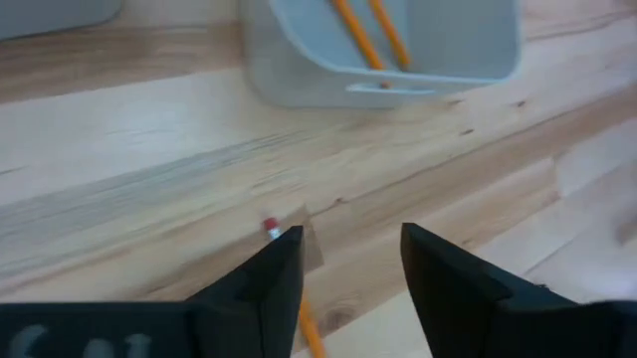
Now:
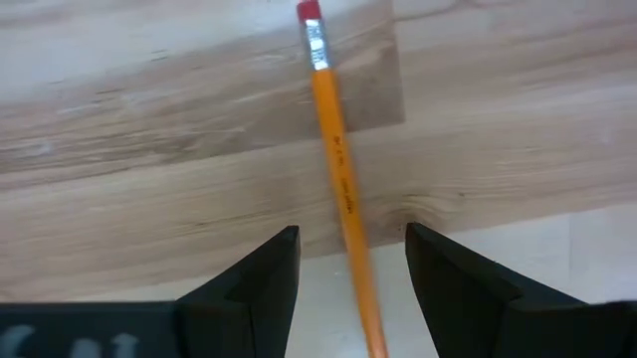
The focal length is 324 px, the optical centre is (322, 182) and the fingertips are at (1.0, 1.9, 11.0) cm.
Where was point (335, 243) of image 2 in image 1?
[301, 342]
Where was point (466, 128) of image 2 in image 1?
[353, 259]
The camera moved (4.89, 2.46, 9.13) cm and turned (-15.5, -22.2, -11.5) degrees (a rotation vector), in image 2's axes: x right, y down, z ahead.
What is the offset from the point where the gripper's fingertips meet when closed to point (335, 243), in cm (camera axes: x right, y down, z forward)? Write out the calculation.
Same point in image 1: (301, 342)
Lens distortion: small
Corrected for the turn = (301, 342) rotated by (15.5, 22.2, 11.5) degrees = (404, 252)
Parallax in x = 404 − 335 = 69 px
Pixels from centre = 404 − 322 = 82 px
Depth = (focal length × move right − pixels from centre × move ahead) ÷ parallax = (324 × 4.89 − 82 × 9.13) ÷ 69 = (1584.36 − 748.66) ÷ 69 = 835.7 ÷ 69 = 12.1 cm
Right of the camera = (x − centre x) × depth ÷ focal length = (335 − 322) × 12.1 ÷ 324 = 0.5 cm
Down from the camera = (y − centre y) × depth ÷ focal length = (243 − 182) × 12.1 ÷ 324 = 2.3 cm
Offset = (right, down, depth) − fingertips = (0.5, 2.3, 12.1) − (1.0, 1.9, 11.0) = (-0.5, 0.4, 1.1) cm
Would closing now pinch that exact spot? maybe
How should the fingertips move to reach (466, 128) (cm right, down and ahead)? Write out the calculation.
Same point in image 1: (353, 259)
Lens distortion: small
Corrected for the turn = (353, 259) rotated by (15.5, 22.2, 11.5) degrees = (479, 191)
Parallax in y = 191 − 128 = 63 px
Pixels from centre = 191 − 182 = 9 px
Depth = (focal length × move down − pixels from centre × move ahead) ÷ parallax = (324 × 2.46 − 9 × 9.13) ÷ 63 = (797.04 − 82.17) ÷ 63 = 714.87 ÷ 63 = 11.3 cm
Right of the camera = (x − centre x) × depth ÷ focal length = (466 − 322) × 11.3 ÷ 324 = 5.0 cm
Down from the camera = (y − centre y) × depth ÷ focal length = (128 − 182) × 11.3 ÷ 324 = -1.9 cm
Offset = (right, down, depth) − fingertips = (5.0, -1.9, 11.3) − (1.0, 1.9, 11.0) = (4.0, -3.8, 0.3) cm
Would closing now pinch that exact spot? no
